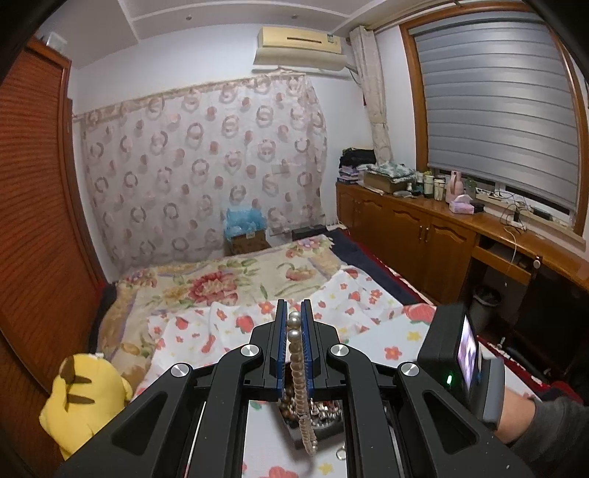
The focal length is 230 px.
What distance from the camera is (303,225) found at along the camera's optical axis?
2.263 meters

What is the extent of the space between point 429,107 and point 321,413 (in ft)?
7.083

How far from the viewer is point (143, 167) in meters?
1.532

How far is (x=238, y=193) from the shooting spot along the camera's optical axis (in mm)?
1985

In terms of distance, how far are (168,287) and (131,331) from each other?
0.393 m

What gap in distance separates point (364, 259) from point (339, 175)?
1.329m

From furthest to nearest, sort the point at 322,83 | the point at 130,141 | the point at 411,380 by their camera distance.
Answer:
1. the point at 322,83
2. the point at 130,141
3. the point at 411,380

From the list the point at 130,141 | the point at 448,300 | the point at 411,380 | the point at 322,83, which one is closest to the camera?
the point at 411,380

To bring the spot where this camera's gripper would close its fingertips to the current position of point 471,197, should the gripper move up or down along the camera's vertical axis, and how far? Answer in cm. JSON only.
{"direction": "up", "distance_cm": 41.2}

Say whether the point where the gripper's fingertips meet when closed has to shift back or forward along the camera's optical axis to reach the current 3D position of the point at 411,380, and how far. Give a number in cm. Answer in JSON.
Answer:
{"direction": "back", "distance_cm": 7.4}

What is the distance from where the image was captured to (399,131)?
5.755 feet

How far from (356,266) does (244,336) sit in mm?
690

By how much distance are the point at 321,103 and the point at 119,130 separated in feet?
6.275

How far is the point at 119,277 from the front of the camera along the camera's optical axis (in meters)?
1.763

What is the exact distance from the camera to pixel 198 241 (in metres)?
1.983

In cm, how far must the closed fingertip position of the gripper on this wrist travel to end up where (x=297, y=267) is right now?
111.5

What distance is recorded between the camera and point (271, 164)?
1972 mm

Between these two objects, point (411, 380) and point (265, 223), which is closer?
point (411, 380)

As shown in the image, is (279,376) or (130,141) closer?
(279,376)

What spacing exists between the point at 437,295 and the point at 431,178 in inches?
35.96

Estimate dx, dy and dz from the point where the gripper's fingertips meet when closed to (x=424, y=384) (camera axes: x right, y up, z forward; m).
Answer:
(0.041, -0.008, -0.077)

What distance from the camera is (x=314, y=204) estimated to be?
2.233 m

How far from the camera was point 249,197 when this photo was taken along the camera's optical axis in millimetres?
2035

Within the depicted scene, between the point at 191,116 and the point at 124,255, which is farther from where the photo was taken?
the point at 124,255

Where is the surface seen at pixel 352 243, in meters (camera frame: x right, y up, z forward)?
(0.368, 0.040, 1.403)

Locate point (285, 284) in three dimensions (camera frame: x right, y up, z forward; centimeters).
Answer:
(-4.3, -17.1, 111.4)

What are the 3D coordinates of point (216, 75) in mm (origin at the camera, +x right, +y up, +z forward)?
(-683, 1539, 1466)
